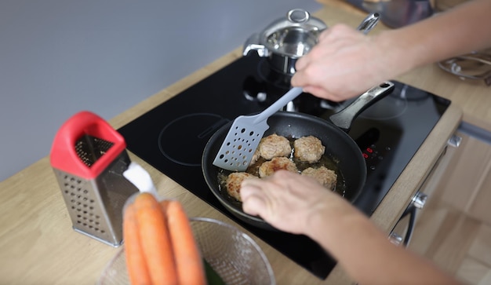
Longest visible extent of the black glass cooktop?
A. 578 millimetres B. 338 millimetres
A. 578 millimetres
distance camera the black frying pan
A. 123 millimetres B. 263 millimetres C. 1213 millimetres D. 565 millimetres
C. 1213 millimetres
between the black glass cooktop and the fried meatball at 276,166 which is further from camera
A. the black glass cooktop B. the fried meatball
A. the black glass cooktop
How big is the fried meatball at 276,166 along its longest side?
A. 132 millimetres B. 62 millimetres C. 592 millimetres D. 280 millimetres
B. 62 millimetres
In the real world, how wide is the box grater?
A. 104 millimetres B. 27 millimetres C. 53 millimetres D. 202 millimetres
A. 104 millimetres
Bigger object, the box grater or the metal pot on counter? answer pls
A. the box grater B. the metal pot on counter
B. the metal pot on counter
